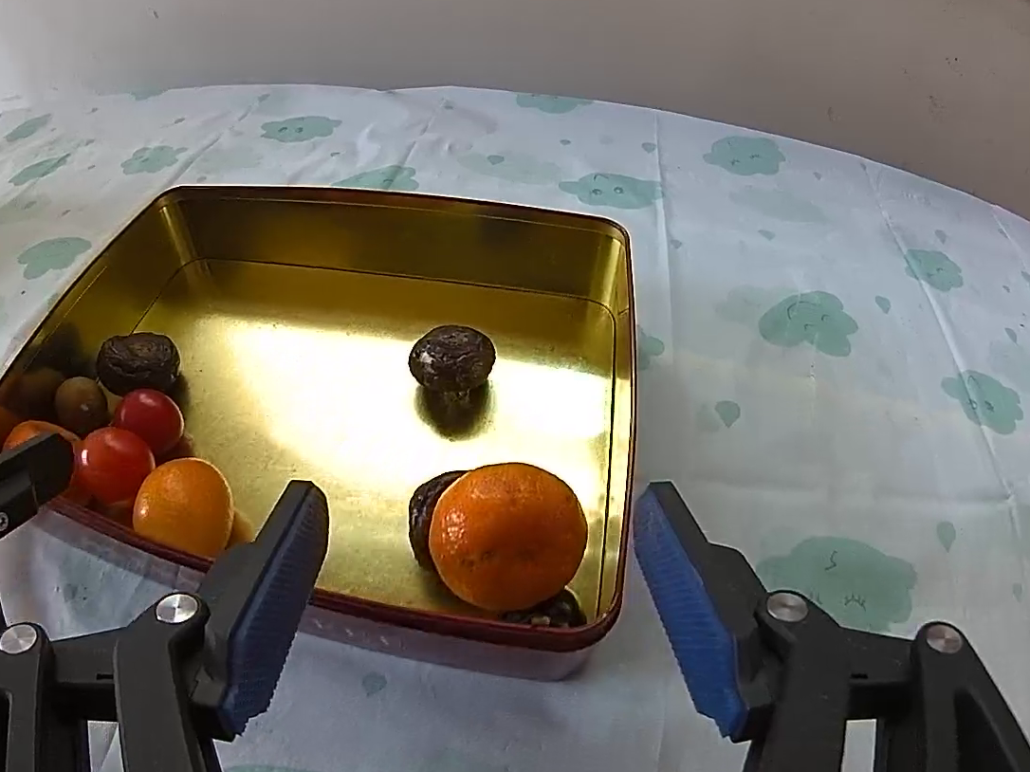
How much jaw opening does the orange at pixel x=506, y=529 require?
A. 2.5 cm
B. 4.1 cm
B.
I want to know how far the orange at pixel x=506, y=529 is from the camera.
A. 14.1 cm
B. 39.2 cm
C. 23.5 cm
A.
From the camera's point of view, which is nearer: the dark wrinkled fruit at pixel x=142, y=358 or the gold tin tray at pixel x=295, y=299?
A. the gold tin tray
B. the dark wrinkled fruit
B.
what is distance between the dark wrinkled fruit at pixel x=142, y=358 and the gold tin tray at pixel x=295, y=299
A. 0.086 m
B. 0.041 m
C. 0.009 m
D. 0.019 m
A.
